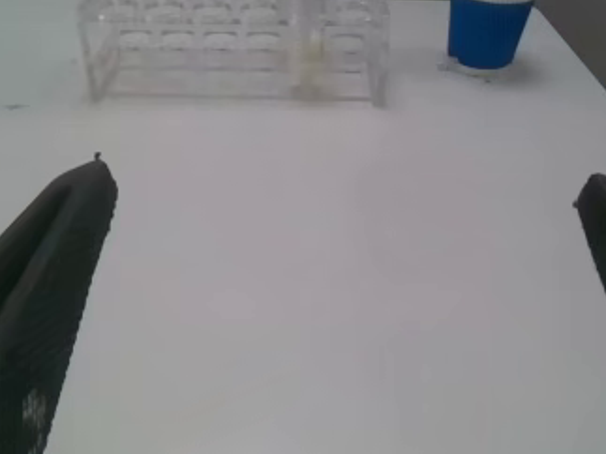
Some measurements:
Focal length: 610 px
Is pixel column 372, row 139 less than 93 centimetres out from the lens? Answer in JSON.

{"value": true}

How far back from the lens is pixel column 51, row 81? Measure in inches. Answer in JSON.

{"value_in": 20}

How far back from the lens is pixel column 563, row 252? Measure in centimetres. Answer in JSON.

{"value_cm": 37}

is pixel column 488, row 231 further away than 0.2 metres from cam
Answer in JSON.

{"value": true}

